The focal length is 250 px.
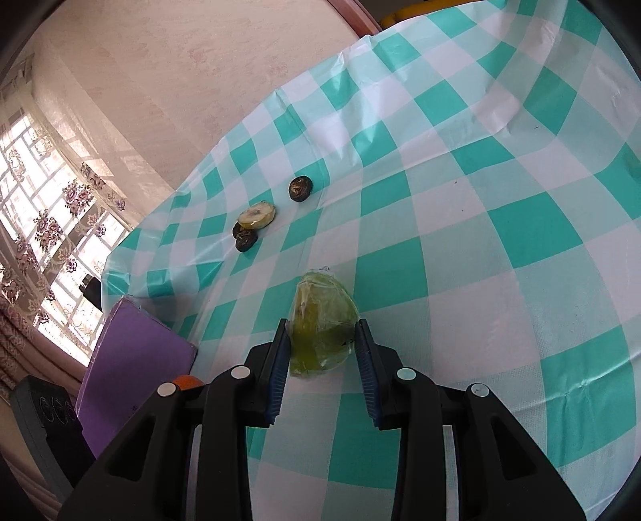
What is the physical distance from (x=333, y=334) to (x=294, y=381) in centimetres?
8.0

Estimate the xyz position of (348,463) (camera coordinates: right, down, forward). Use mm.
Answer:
(14, 107, 102)

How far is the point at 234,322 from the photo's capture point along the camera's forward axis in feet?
0.878

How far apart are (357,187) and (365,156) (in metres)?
0.069

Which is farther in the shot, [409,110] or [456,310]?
[409,110]

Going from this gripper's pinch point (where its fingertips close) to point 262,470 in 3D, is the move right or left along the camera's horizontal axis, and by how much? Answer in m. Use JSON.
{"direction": "left", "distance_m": 0.043}

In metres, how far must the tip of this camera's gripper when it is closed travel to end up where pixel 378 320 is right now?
0.045

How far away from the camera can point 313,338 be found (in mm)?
106

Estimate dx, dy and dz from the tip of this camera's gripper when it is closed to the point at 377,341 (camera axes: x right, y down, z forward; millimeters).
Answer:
(33, 11, 17)

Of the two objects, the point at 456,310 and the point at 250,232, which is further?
the point at 250,232

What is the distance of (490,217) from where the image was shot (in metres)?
0.145

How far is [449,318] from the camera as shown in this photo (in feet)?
0.412

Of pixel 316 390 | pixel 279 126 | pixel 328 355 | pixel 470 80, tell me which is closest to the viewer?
pixel 328 355

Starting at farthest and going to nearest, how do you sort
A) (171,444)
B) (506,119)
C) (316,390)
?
(506,119) → (316,390) → (171,444)

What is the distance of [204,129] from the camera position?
0.809 m

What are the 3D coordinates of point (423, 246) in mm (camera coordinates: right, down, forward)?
(74, -14, 171)

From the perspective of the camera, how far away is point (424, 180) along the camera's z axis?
0.219m

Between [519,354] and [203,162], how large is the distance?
1.976ft

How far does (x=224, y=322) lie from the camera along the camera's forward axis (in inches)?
11.16

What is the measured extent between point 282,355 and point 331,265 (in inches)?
5.42

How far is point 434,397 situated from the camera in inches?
2.40

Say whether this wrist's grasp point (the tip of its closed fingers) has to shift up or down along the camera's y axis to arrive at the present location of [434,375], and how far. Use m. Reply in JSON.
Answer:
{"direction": "down", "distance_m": 0.021}

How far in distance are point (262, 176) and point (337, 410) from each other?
40.0 cm

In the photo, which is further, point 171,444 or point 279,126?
point 279,126

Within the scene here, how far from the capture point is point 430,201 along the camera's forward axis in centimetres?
19.6

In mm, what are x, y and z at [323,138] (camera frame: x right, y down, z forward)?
(1, -200, 350)

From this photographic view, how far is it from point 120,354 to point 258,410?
0.249 m
